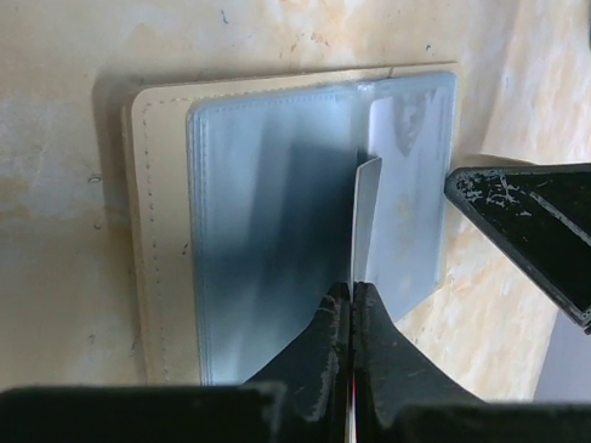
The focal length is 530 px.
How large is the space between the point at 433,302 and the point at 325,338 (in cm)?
17.6

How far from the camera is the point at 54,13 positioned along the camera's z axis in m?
0.098

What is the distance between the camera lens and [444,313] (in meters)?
0.277

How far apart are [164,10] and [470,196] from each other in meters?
0.143

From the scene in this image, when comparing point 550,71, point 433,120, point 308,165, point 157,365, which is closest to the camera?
point 157,365

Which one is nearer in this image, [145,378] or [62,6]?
[62,6]

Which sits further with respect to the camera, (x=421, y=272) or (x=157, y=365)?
(x=421, y=272)

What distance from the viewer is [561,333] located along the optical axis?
0.575 metres

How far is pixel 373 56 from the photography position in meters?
0.172

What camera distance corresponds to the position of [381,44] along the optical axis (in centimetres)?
17.4

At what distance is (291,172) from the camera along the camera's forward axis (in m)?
0.147

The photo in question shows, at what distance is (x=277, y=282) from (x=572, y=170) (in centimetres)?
12.2

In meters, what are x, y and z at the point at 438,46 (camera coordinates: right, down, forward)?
(0.057, -0.069, 0.203)

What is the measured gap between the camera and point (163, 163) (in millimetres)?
115

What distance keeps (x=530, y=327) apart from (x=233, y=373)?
36.8cm

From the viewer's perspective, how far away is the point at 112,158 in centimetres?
11.3

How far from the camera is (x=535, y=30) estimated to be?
279 mm

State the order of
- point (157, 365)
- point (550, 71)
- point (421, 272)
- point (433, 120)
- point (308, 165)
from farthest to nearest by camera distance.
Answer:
1. point (550, 71)
2. point (421, 272)
3. point (433, 120)
4. point (308, 165)
5. point (157, 365)

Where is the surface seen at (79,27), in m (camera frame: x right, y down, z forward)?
(-0.040, -0.036, 0.102)

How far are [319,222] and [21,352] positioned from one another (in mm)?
85

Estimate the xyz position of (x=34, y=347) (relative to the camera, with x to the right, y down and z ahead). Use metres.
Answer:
(-0.052, 0.025, 0.111)

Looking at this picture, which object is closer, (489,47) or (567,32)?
(489,47)

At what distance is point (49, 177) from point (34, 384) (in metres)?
0.044
